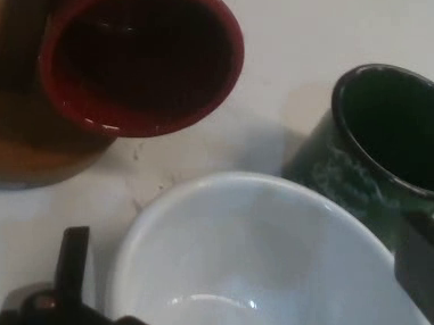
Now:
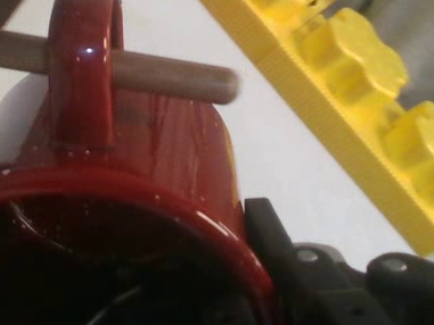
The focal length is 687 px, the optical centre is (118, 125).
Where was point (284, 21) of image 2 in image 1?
out of view
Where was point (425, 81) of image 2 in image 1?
out of view
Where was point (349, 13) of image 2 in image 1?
out of view
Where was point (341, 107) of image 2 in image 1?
out of view
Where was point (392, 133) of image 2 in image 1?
out of view
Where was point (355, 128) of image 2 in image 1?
out of view
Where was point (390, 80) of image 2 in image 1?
out of view
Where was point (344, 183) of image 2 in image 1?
out of view
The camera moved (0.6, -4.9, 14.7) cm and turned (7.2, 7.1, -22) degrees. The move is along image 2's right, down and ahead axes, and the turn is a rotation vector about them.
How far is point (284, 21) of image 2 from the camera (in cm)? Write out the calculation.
In image 1: out of view, so can't triangulate
Depth by eye ≈ 83.0 cm
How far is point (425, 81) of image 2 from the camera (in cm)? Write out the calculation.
In image 1: out of view, so can't triangulate
Depth by eye ≈ 94.9 cm
